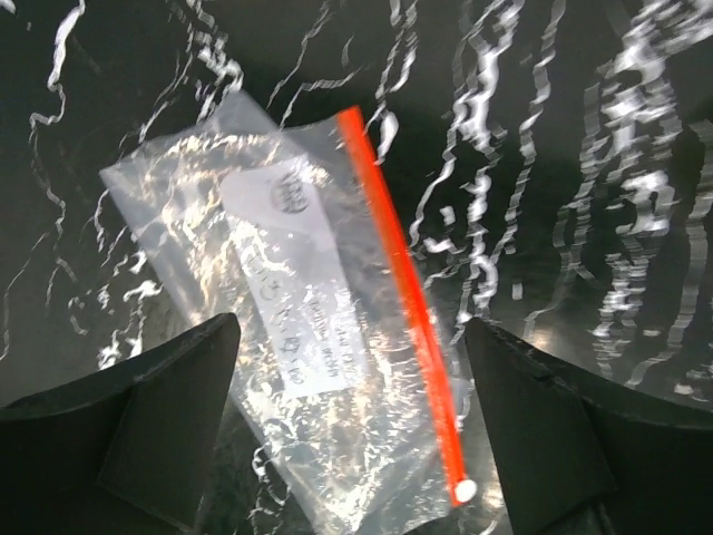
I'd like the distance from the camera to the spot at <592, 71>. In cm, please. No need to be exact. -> 28 cm
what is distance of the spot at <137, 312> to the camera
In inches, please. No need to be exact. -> 11 in
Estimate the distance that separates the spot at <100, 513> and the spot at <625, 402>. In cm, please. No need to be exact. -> 10 cm
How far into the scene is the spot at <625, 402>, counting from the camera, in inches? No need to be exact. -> 3 in
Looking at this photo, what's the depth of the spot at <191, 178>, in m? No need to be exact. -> 0.26 m
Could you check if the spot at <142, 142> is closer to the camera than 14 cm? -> no
